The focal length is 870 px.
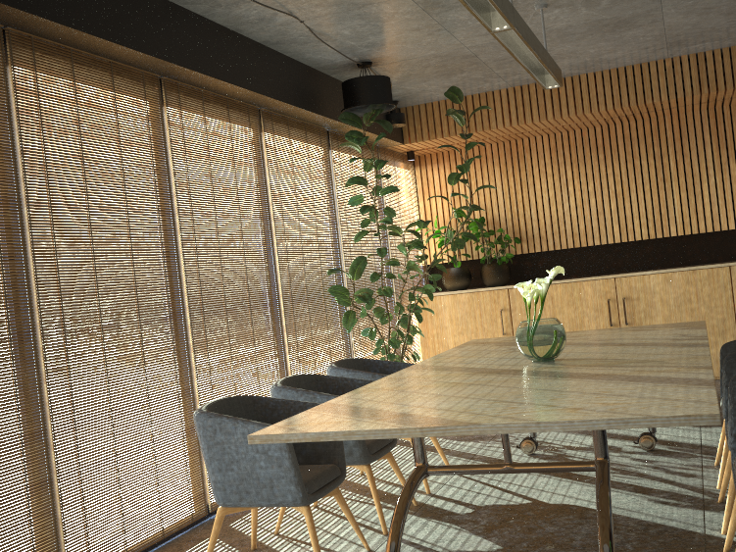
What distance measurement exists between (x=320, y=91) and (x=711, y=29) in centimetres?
371

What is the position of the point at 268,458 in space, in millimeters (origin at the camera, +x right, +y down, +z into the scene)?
(-505, 921, 4380)

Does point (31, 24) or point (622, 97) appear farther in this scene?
point (622, 97)

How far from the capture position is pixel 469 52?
801cm

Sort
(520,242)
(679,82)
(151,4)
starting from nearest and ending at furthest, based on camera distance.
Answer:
(151,4) < (679,82) < (520,242)

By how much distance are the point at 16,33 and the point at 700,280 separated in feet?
24.9

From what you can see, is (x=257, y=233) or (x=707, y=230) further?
(x=707, y=230)

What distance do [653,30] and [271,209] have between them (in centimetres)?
386

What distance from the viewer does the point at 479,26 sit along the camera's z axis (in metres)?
7.21

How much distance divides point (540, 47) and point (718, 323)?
16.2 ft

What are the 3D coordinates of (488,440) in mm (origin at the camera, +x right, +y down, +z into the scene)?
(1058, 1446, 7628)

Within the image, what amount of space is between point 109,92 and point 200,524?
290 centimetres

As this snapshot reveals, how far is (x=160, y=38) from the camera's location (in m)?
5.59

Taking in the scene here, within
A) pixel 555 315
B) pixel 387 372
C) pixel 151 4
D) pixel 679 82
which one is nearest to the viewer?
pixel 151 4

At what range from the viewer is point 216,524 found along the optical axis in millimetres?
4610

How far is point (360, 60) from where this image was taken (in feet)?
25.7

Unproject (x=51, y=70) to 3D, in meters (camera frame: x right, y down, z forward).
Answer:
(-1.80, -1.17, 4.94)

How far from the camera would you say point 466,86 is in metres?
9.48

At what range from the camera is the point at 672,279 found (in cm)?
975

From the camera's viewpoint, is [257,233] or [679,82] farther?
[679,82]

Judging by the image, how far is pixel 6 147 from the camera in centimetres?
455

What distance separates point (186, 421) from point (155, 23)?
261 centimetres

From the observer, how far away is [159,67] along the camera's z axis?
226 inches
